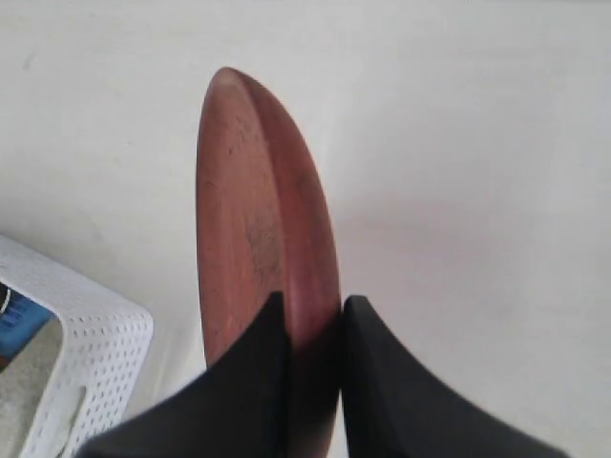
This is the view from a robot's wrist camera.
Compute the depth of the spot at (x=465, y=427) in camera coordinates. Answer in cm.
6.3 centimetres.
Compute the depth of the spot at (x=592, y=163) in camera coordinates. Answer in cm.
26.0 centimetres.
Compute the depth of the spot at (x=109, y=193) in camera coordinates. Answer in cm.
35.8 centimetres.
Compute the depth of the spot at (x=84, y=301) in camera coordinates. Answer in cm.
29.2 centimetres.
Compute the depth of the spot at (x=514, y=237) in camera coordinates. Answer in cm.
26.6 centimetres.
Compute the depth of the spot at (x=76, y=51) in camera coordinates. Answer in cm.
39.1 centimetres.
